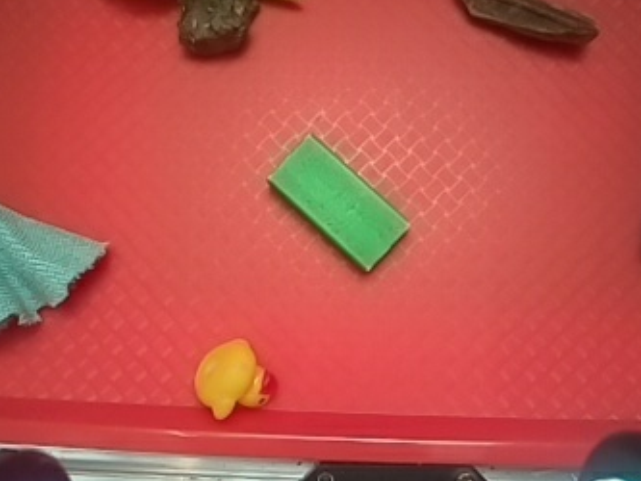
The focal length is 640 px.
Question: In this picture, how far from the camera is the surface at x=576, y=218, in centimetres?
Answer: 33.3

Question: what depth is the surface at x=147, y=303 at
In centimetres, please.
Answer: 32.4

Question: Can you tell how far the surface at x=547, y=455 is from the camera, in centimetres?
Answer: 30.0

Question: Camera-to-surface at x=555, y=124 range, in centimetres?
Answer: 34.0

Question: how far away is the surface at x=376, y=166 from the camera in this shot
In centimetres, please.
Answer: 33.5

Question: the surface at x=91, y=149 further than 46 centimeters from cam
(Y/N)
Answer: N

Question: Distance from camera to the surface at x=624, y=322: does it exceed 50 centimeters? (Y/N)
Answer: N

